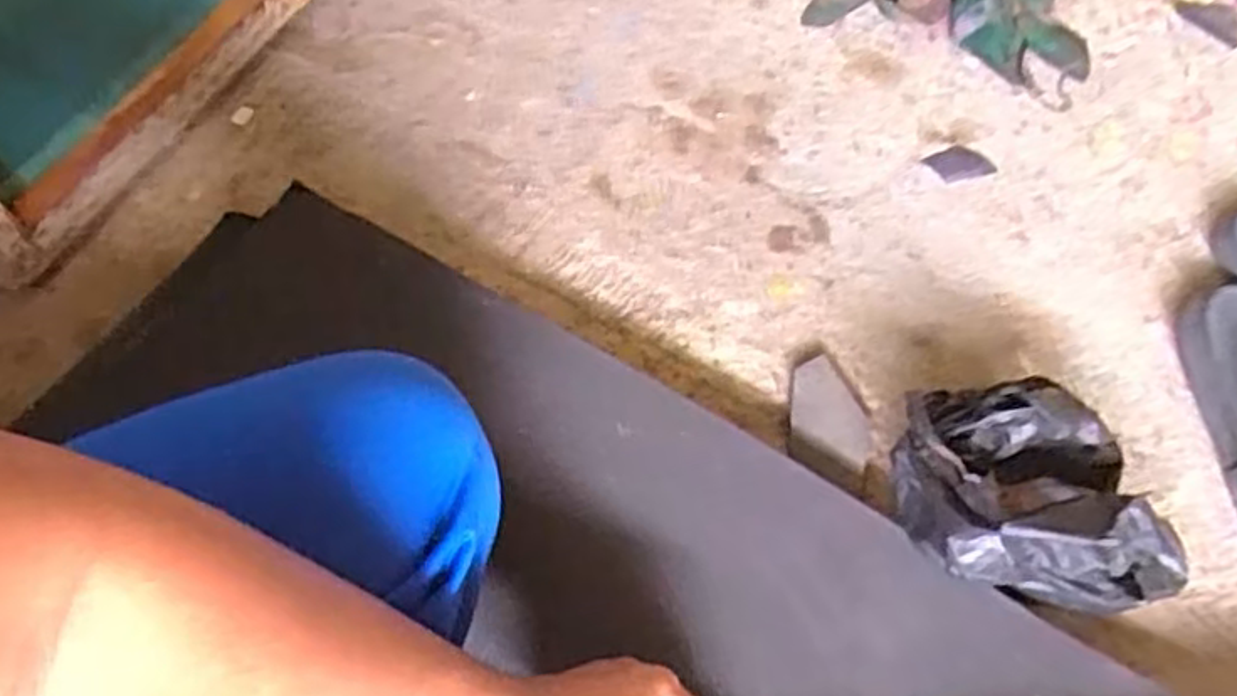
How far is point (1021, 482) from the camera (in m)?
0.588
